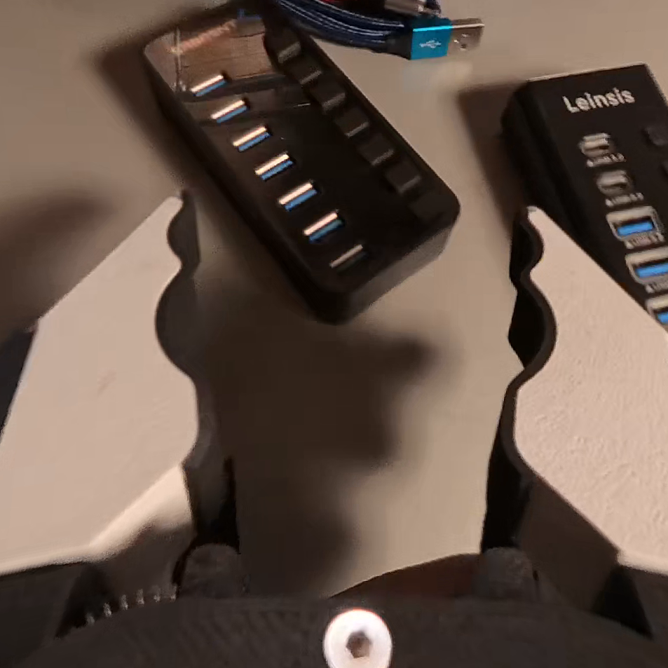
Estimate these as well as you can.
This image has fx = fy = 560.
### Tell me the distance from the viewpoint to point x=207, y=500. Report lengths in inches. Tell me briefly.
Somewhere near 3.2 inches.

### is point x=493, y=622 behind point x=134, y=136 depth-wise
No

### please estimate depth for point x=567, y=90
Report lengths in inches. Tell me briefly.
6.7 inches or so.

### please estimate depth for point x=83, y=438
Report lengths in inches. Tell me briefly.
Roughly 3.1 inches.

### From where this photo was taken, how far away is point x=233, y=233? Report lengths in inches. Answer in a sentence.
Its depth is about 7.1 inches.

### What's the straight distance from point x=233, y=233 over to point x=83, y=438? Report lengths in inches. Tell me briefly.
Around 4.4 inches, point to point.

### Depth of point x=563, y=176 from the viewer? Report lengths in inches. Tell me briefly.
Roughly 6.4 inches from the viewpoint.

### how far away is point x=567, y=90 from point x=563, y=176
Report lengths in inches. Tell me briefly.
Straight line: 1.3 inches.

